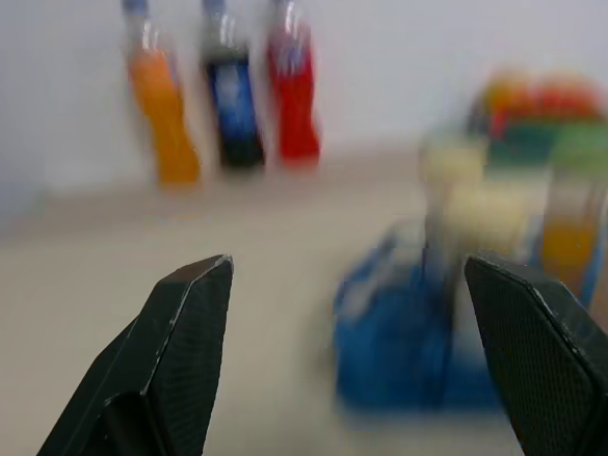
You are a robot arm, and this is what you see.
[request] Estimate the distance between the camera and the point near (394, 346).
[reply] roughly 0.21 meters
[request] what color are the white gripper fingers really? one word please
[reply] black
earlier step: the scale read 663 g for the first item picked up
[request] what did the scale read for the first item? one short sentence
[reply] the scale read 663 g.
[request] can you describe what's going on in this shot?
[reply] it's a very blurry view of a pale surface with two black gripper fingers in front. three soda-like bottles stand at the back left, and on the right there's something bright blue with pale items around it. some red and yellow things sit over a green shape at the far right.
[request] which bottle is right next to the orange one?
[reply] the dark one with the blue label
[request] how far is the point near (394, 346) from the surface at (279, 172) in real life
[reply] roughly 0.43 meters
